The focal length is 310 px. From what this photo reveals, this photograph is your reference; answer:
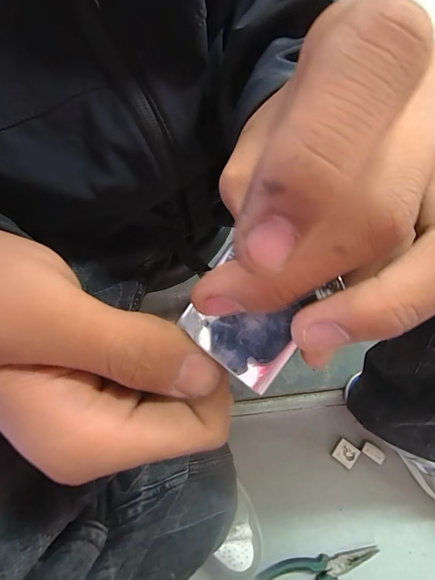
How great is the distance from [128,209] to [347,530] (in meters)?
0.61

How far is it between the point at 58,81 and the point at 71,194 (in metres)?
0.06

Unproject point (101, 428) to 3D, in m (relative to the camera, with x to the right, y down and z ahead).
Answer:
(-0.031, 0.038, 0.085)

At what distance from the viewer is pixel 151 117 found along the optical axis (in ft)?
0.61

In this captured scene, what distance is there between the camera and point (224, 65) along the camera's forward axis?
17.9 cm

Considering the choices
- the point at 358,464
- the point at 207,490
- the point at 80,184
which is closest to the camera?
the point at 80,184

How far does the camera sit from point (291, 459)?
0.56 m

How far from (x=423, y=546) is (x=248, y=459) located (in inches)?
12.30

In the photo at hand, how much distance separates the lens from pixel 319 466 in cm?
54.8

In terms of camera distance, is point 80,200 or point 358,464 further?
point 358,464

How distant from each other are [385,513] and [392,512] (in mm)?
12

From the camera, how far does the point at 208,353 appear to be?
0.313 ft

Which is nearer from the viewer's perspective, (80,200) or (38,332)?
(38,332)

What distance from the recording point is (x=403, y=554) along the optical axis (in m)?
0.51

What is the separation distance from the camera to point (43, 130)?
0.17 meters

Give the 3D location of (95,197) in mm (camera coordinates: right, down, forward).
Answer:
(-76, -57, 193)

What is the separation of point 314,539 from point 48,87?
2.211 feet

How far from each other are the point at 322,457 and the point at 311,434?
0.133 feet

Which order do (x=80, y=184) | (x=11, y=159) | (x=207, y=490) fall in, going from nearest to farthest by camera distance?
(x=11, y=159) → (x=80, y=184) → (x=207, y=490)

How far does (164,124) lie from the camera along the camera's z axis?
18.9 cm

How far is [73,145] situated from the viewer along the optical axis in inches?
6.98

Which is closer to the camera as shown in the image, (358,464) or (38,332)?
(38,332)

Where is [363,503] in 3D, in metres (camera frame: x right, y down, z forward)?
(0.249, 0.364, 0.531)
